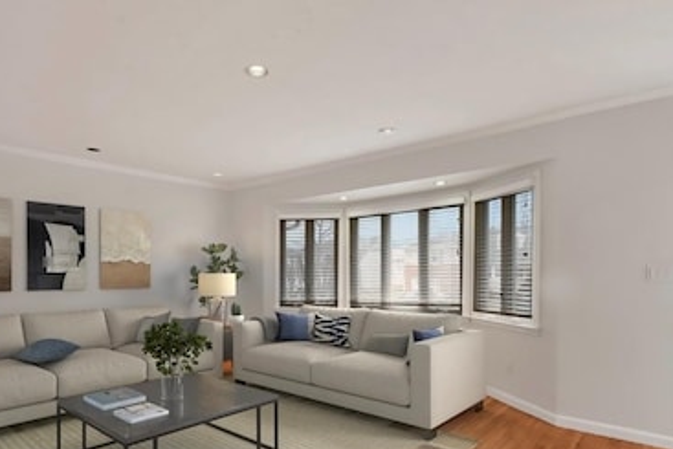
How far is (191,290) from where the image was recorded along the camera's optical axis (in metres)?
5.64

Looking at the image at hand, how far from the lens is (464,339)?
11.7 feet

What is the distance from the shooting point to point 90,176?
4807 millimetres

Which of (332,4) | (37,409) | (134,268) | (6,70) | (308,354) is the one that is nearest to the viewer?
(332,4)

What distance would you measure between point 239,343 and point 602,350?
3233mm

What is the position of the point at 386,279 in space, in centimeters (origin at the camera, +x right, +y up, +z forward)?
(60, -71, 544)

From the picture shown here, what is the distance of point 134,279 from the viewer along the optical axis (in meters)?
5.05

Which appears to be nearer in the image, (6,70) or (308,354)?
(6,70)

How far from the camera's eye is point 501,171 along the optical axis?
414 centimetres

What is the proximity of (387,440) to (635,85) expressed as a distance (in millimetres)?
2933

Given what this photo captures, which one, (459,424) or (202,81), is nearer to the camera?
(202,81)

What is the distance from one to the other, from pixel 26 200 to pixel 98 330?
4.69ft

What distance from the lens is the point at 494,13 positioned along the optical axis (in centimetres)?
221

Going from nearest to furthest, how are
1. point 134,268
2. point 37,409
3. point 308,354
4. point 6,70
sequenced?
point 6,70
point 37,409
point 308,354
point 134,268

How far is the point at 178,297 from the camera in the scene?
5.51 m

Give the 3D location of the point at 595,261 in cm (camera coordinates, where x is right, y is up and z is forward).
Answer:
(192, -30, 333)

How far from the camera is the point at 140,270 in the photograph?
5118 mm

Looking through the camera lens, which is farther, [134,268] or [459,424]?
[134,268]

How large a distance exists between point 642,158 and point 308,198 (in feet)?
11.1

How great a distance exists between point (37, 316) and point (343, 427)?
118 inches

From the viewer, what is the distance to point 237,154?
4.63 m

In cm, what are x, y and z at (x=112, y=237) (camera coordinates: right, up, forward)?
(-249, -17, 491)

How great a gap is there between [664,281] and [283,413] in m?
3.00
